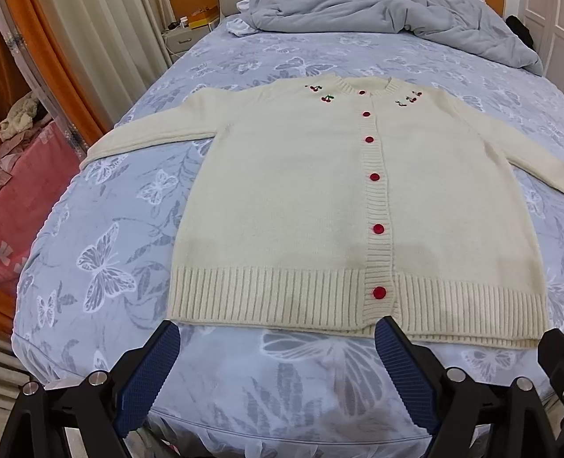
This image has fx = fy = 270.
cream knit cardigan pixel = (299, 205)
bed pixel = (100, 240)
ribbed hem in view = Yes.
